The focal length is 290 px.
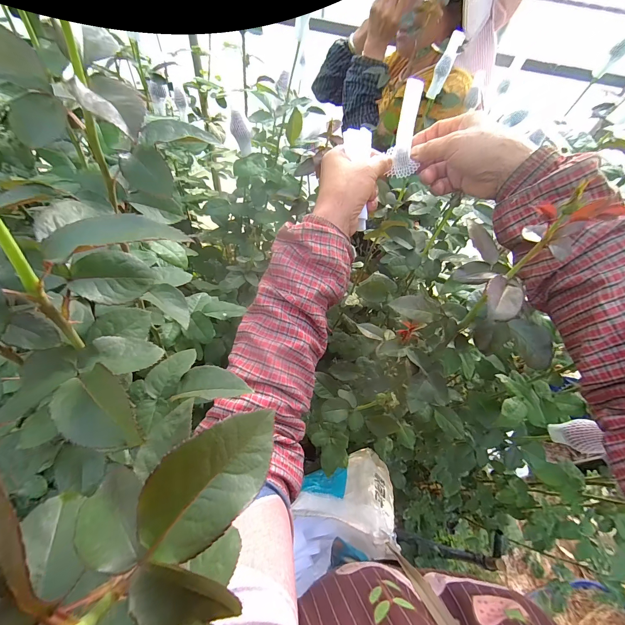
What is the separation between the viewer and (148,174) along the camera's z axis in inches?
6.88

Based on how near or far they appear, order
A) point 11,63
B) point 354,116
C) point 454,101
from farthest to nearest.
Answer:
point 354,116
point 454,101
point 11,63

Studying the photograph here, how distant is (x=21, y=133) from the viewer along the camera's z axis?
141 millimetres

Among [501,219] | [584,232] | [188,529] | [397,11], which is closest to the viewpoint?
[188,529]

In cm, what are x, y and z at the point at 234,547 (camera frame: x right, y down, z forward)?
(-3.8, 11.6, 14.5)

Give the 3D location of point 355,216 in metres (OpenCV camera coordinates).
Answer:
(0.049, -0.109, 0.330)

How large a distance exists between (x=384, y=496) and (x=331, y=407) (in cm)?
26.6

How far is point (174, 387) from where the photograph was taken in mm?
211

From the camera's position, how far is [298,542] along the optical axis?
19.09 inches

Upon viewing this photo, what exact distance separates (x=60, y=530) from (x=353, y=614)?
233 millimetres

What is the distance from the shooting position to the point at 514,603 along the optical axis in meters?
0.234

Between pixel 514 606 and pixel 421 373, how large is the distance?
195 millimetres

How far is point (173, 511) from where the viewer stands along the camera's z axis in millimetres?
98

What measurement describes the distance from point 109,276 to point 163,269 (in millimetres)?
124

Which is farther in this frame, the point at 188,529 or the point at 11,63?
the point at 11,63

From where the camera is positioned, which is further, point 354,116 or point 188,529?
point 354,116

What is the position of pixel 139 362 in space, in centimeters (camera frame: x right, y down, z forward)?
(-9.1, 2.6, 15.3)

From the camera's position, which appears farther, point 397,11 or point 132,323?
point 397,11

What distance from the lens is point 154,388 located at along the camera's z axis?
0.215m

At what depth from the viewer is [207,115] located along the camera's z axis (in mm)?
767

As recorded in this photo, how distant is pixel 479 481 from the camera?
0.701 m

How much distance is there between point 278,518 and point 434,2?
847mm

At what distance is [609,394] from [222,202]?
1.986 ft
